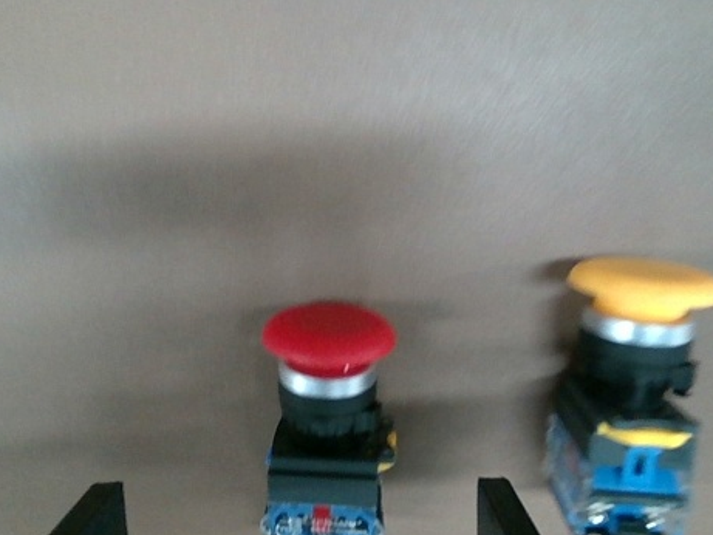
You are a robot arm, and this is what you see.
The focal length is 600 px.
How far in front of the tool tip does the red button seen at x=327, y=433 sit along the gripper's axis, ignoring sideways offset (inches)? 0.4 in in the pointing direction.
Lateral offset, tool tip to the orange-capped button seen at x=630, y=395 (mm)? 89 mm right, approximately.
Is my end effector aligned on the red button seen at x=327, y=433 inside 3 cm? Yep
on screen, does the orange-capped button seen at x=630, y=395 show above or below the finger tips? In the shot, the orange-capped button seen at x=630, y=395 is above the finger tips.
